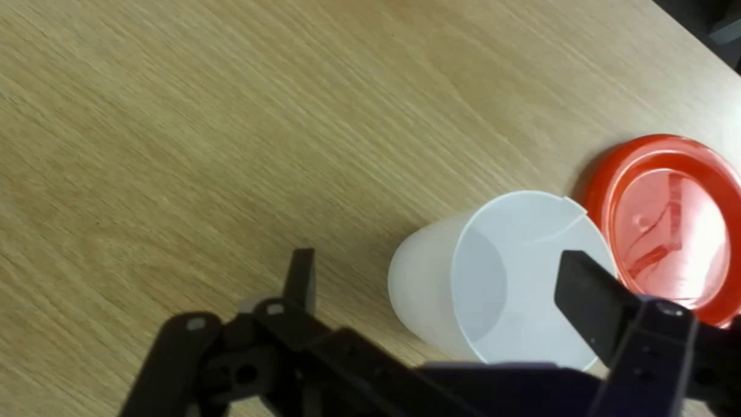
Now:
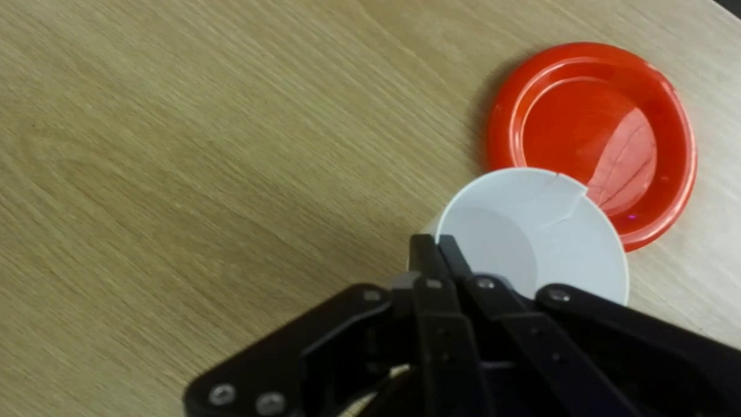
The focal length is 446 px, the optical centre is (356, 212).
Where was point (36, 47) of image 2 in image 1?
[98, 127]
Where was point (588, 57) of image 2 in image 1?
[669, 149]
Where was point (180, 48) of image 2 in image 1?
[267, 131]
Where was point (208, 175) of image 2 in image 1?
hidden
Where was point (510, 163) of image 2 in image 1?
hidden
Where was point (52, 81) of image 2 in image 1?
[118, 168]
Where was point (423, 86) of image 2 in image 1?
[517, 175]
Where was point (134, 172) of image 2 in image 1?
[219, 277]
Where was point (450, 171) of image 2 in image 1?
hidden
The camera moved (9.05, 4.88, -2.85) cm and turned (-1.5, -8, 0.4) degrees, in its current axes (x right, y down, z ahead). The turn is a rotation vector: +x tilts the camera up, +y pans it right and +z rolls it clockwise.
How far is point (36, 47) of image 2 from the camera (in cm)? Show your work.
Match in image 1: (98, 127)
Lens distortion: small
Without the rotation = (98, 127) rotated by (1.5, 8, -0.4) degrees = (174, 122)
Shift in x = 174 - 36 = 138 px
Pixels from centre = 174 - 356 = -182 px
Depth = (focal length · move right - pixels from centre · move ahead) / shift = (446 · 9.05 - (-182) · (-2.85)) / 138 = (4036.3 - 518.7) / 138 = 3517.6 / 138 = 25.5 cm
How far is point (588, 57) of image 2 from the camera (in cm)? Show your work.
Match in image 1: (669, 149)
Lens distortion: small
Without the rotation = (669, 149) rotated by (1.5, 8, -0.4) degrees = (774, 126)
Shift in x = 774 - 588 = 186 px
Pixels from centre = 774 - 356 = 418 px
Depth = (focal length · move right - pixels from centre · move ahead) / shift = (446 · 9.05 - 418 · (-2.85)) / 186 = (4036.3 - (-1191.3)) / 186 = 5227.6 / 186 = 28.1 cm
